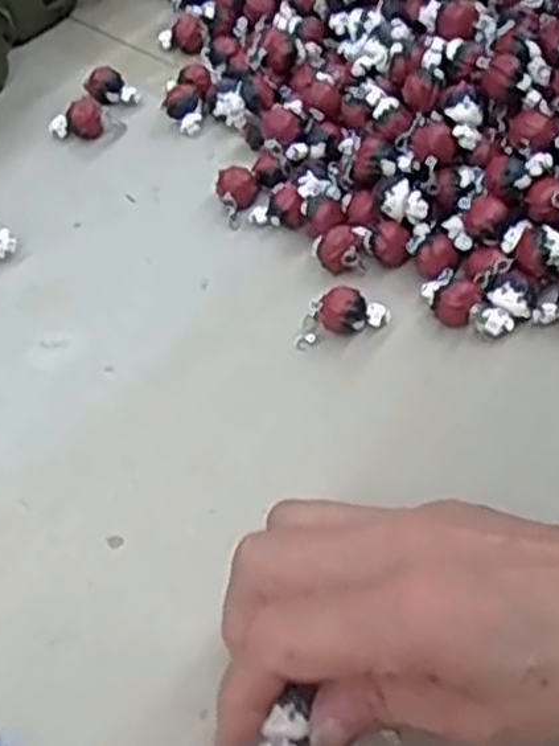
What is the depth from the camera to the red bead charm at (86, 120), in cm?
50.6
